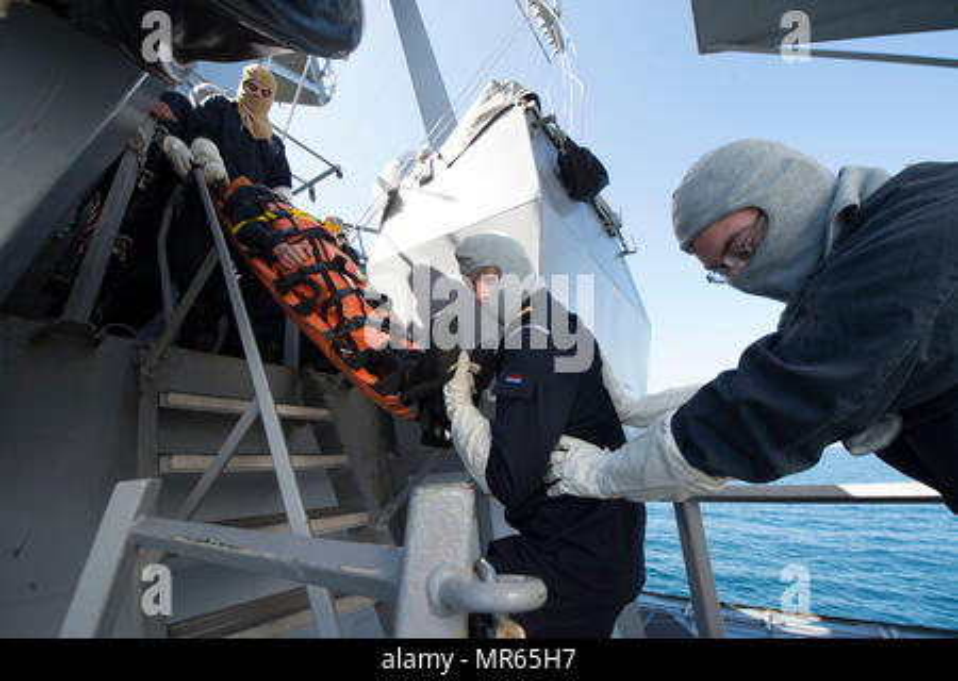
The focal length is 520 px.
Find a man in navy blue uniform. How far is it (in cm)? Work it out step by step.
Location: (526, 445)
Endpoints: (488, 233), (590, 637)
Size in the image = sqrt((590 - 488)^2 + (637 - 233)^2) = 417 px
Real size: about 101.0 cm
Distance = focal length * real size / size in the image = 520 * 101.0 / 417 = 125.9 cm
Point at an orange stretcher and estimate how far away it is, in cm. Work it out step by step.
Location: (320, 290)
Endpoints: (235, 181), (416, 418)
Size in the image = sqrt((416 - 235)^2 + (418 - 181)^2) = 298 px
Real size: about 117.0 cm
Distance = focal length * real size / size in the image = 520 * 117.0 / 298 = 204.2 cm
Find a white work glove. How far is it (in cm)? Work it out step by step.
Location: (629, 469)
Endpoints: (550, 467), (729, 479)
Size in the image = sqrt((729 - 550)^2 + (479 - 467)^2) = 179 px
Real size: about 36.3 cm
Distance = focal length * real size / size in the image = 520 * 36.3 / 179 = 105.5 cm
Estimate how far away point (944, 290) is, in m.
0.791
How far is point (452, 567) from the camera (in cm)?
65.2
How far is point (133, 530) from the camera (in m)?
0.912
